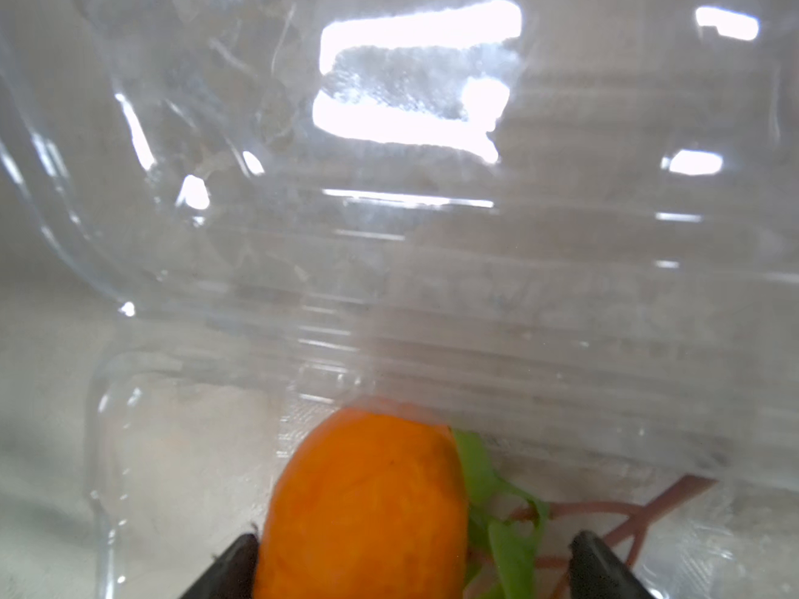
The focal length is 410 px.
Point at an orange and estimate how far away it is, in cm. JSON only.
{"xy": [368, 592], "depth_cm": 7.7}
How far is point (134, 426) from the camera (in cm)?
15.9
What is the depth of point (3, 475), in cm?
17.7
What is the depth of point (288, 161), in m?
0.135
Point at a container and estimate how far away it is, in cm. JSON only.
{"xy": [599, 215], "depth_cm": 11.6}
